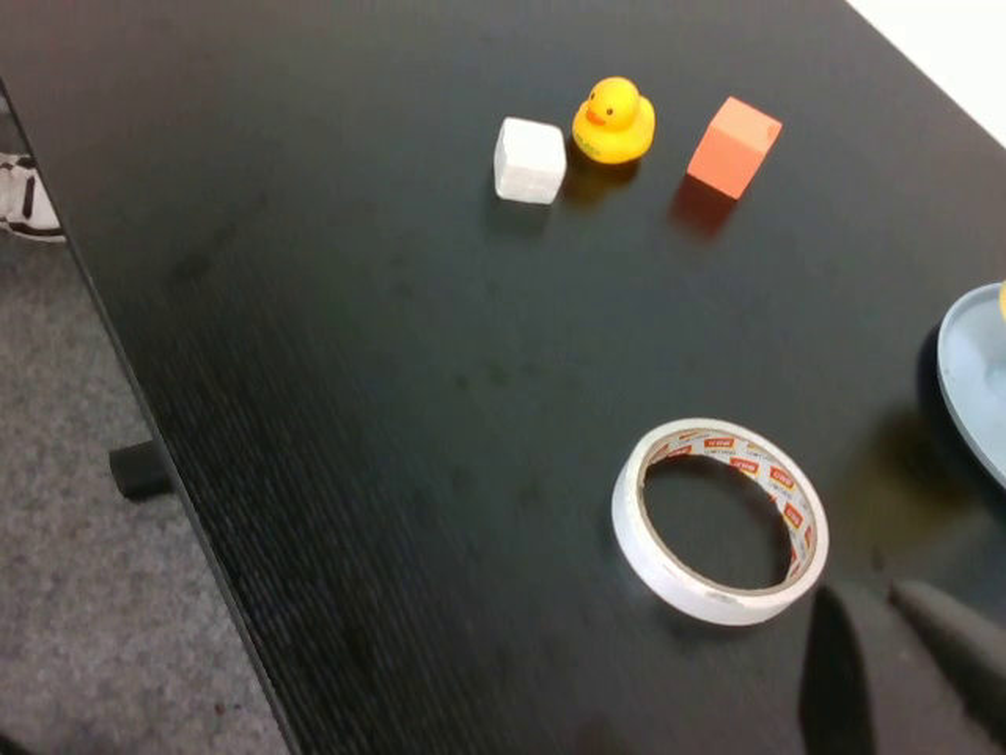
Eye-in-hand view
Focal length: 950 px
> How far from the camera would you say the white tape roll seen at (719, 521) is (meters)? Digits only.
0.405
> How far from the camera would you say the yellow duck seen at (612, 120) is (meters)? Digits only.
0.501
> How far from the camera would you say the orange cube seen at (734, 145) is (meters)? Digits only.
0.511
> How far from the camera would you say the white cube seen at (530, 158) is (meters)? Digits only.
0.474
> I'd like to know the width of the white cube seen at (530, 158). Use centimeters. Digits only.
3.7
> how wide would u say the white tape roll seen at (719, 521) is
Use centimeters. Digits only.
8.6
